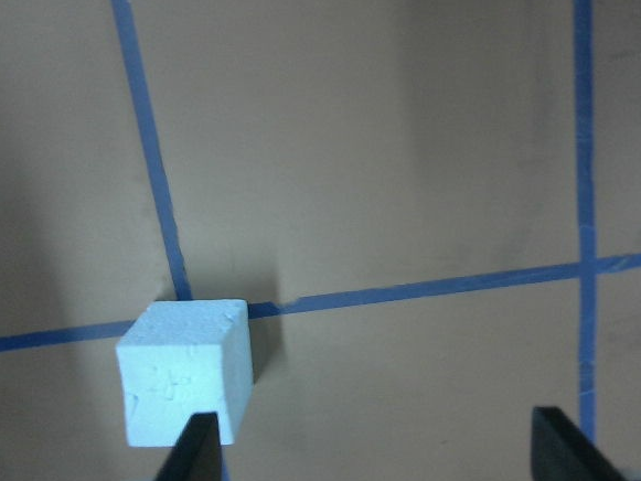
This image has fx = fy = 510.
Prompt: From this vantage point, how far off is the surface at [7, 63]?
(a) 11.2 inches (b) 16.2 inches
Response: a

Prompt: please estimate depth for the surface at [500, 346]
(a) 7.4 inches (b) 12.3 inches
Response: b

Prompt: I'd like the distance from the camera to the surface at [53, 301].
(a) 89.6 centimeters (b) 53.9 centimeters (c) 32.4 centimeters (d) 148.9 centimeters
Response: c

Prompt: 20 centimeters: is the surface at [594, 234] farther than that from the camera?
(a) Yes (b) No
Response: a

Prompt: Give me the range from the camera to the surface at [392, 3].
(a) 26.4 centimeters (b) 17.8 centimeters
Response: a

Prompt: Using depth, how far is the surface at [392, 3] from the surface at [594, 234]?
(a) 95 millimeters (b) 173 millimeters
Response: b

